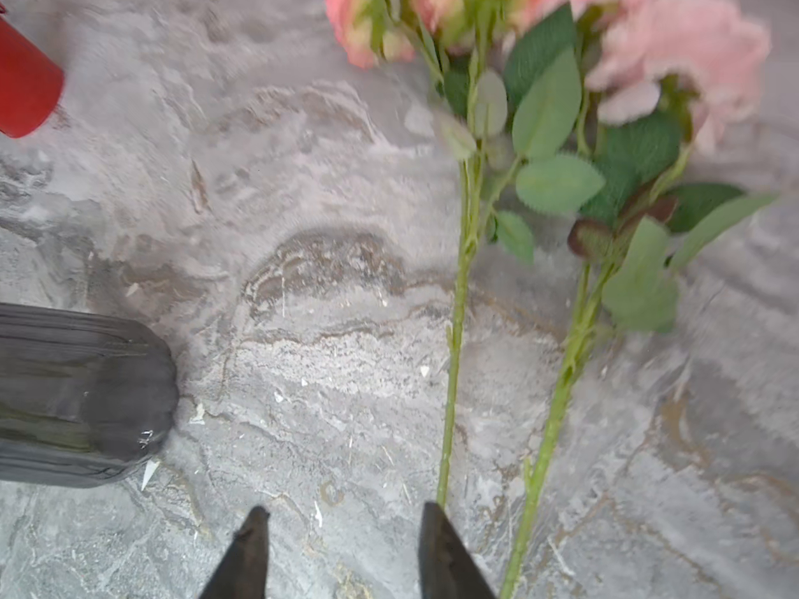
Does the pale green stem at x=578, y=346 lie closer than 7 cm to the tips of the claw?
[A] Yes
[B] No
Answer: B
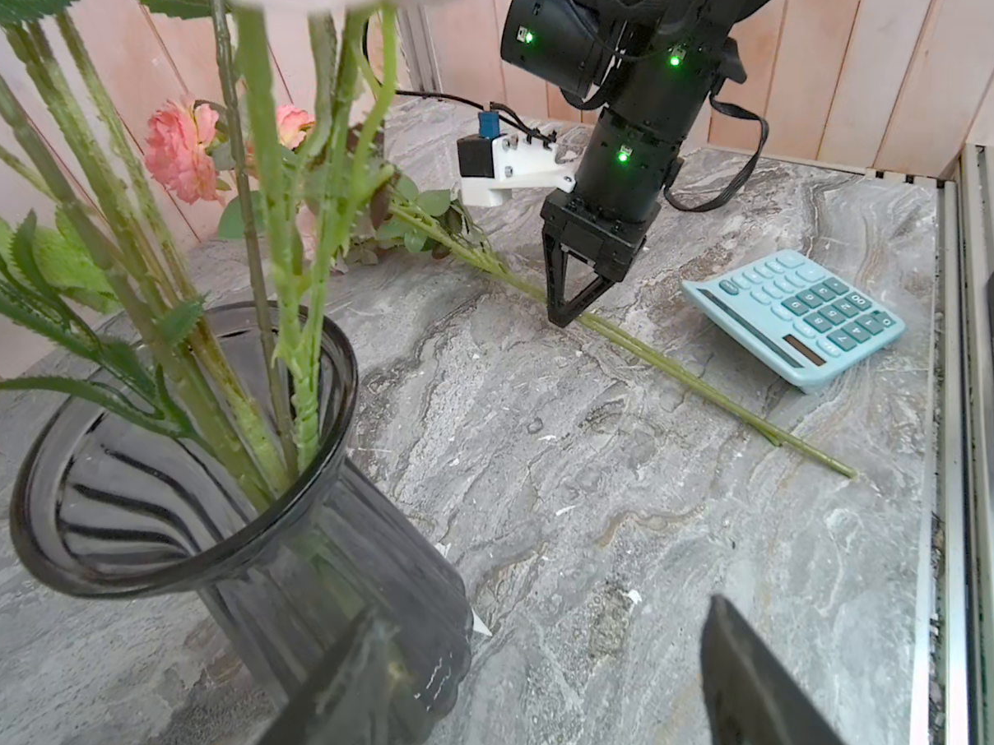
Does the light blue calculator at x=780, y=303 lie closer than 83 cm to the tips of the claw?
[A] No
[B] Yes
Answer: B
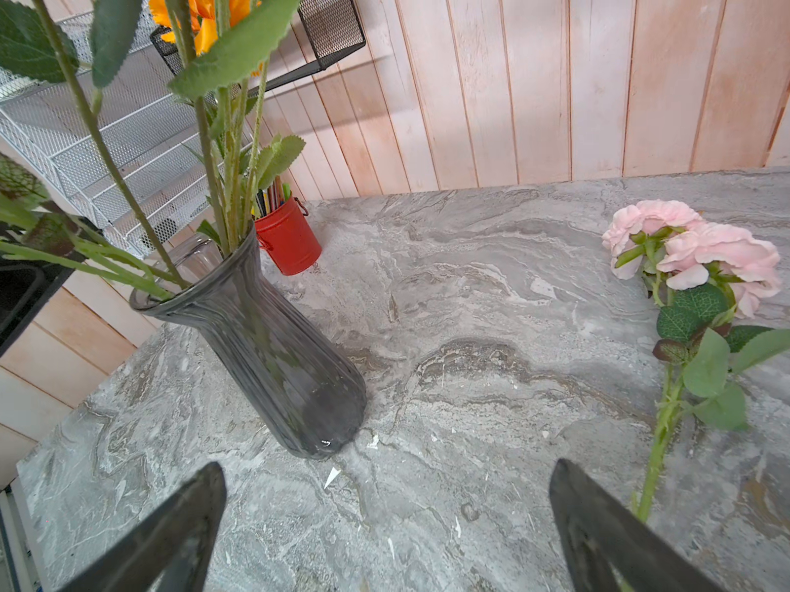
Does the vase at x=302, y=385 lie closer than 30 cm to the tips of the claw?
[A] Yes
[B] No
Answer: A
